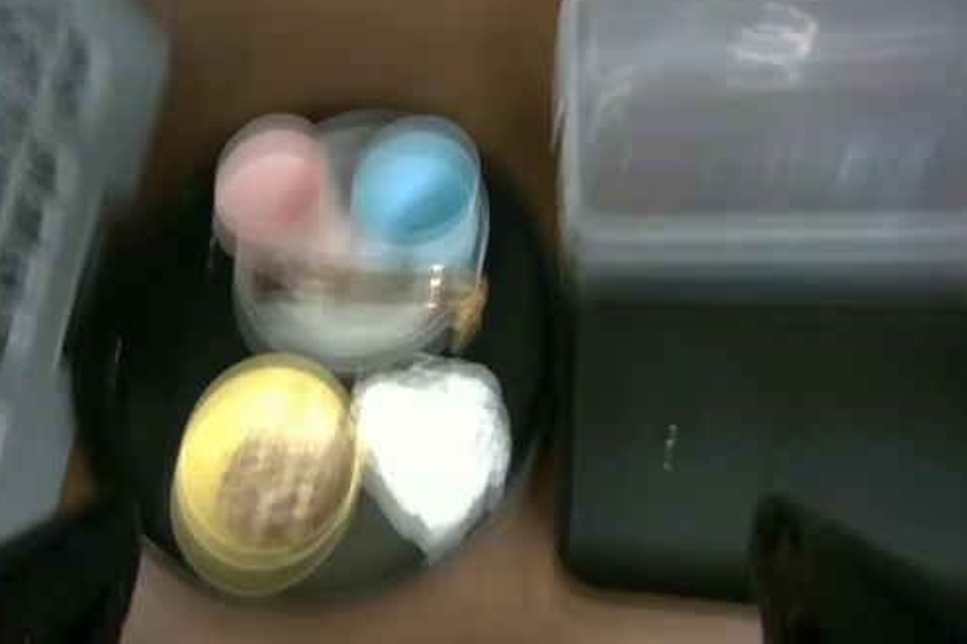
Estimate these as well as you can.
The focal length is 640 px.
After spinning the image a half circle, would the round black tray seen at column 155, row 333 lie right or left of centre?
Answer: right
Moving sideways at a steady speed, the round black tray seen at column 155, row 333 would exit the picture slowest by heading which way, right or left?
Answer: right
